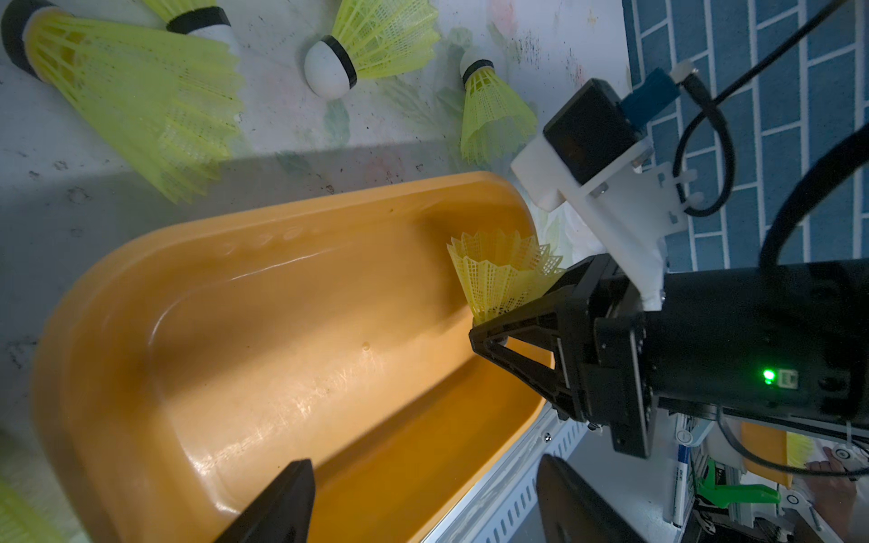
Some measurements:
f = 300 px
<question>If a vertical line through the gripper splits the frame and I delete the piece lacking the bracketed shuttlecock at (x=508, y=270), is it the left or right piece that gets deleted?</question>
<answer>Left.</answer>
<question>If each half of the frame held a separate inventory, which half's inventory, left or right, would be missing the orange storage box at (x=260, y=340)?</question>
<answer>Right.</answer>
